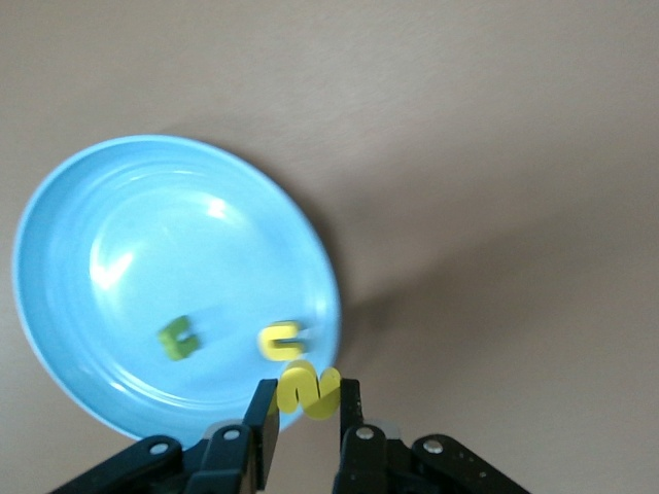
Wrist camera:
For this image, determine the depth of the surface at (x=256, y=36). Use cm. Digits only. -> 21.4
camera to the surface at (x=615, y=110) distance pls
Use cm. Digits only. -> 20.5
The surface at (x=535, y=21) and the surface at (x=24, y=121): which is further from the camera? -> surface at (x=24, y=121)
